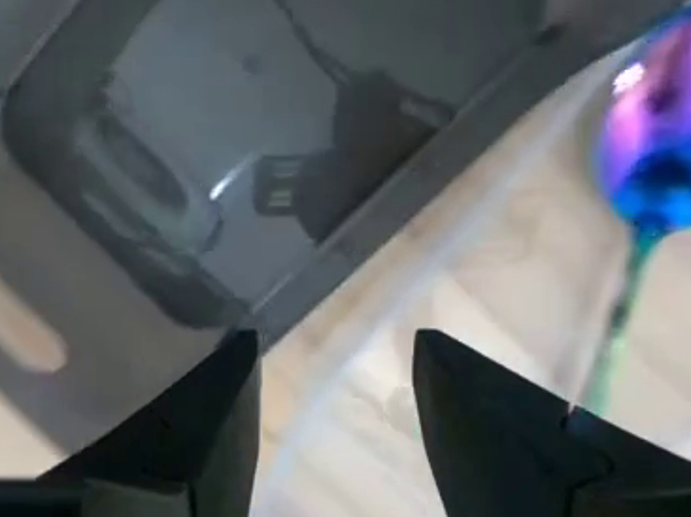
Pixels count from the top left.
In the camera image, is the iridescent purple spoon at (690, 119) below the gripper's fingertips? No.
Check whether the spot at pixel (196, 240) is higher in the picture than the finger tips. Yes.
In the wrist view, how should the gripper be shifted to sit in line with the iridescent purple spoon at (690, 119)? 9.6 centimetres right; 3.0 centimetres up.
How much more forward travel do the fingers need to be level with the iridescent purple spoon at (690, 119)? Approximately 6.7 centimetres.
